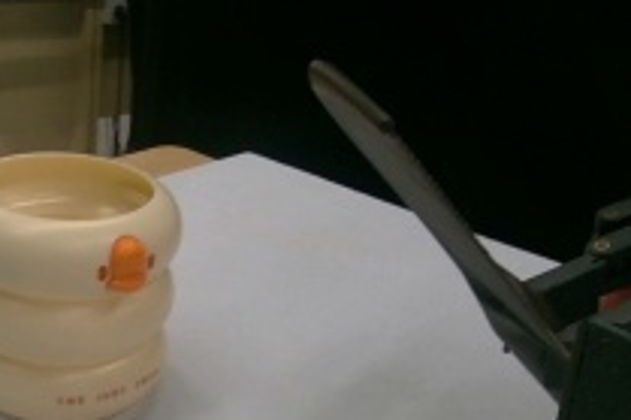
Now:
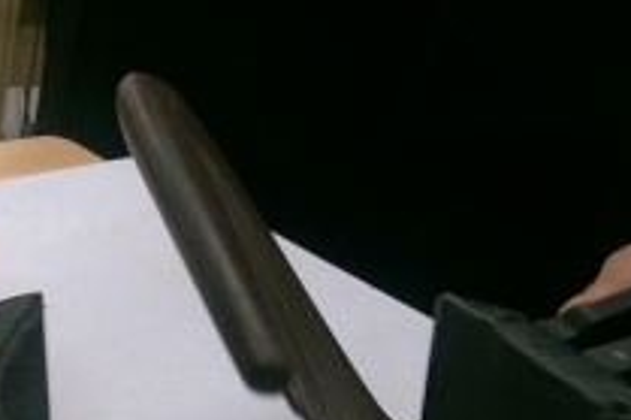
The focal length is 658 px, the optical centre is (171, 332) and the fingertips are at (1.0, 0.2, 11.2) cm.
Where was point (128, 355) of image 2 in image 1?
[278, 308]
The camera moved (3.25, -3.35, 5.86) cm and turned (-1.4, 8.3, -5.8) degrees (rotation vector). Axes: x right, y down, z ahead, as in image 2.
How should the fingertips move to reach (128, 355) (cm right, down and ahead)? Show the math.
Same point in image 1: (278, 308)
Lens distortion: small
Corrected for the turn = (278, 308) rotated by (1.4, -8.3, 5.8) degrees = (185, 298)
Disparity in x = 185 - 128 = 57 px
Pixels from centre = 185 - 171 = 14 px
Depth = (focal length * move right - pixels from centre * move ahead) / disparity = (658 * 3.25 - 14 * 5.86) / 57 = (2138.5 - 82.04) / 57 = 2056.46 / 57 = 36.1 cm
Right of the camera = (x - centre x) * depth / focal length = (128 - 171) * 36.1 / 658 = -2.4 cm
Down from the camera = (y - centre y) * depth / focal length = (355 - 332) * 36.1 / 658 = 1.3 cm
Offset = (right, down, depth) - fingertips = (-2.4, 1.3, 36.1) - (1.0, 0.2, 11.2) = (-3.4, 1.1, 24.9) cm
Between the fingers? no
